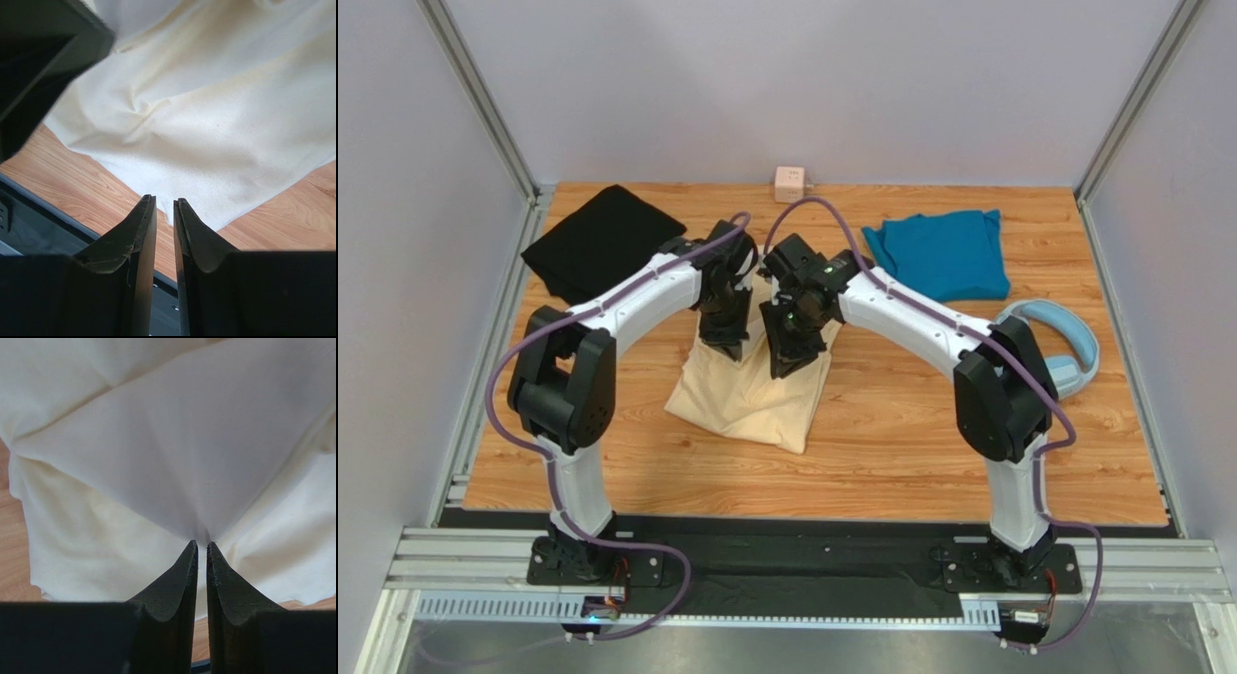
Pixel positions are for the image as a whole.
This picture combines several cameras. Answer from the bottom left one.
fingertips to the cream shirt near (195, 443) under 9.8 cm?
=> yes
